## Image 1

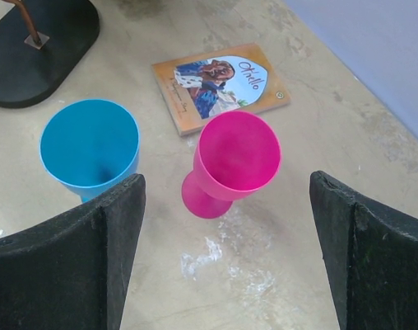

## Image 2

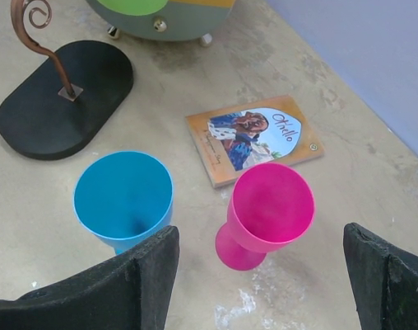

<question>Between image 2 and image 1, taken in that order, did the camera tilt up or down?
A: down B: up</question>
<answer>A</answer>
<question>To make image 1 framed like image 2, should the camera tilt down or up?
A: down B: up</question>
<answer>B</answer>
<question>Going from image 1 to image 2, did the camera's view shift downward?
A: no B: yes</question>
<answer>A</answer>
